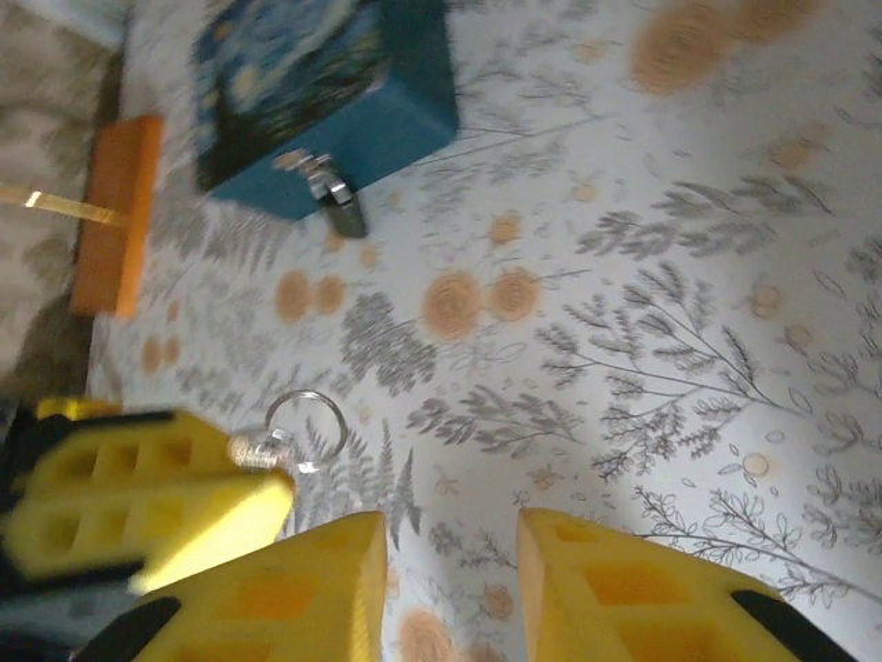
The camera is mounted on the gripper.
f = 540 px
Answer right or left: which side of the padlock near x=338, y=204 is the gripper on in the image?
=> Right
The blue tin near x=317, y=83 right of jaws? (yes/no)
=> No
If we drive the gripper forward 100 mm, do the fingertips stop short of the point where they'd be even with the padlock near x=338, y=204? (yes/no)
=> Yes
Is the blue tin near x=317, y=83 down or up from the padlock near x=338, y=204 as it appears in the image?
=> Up
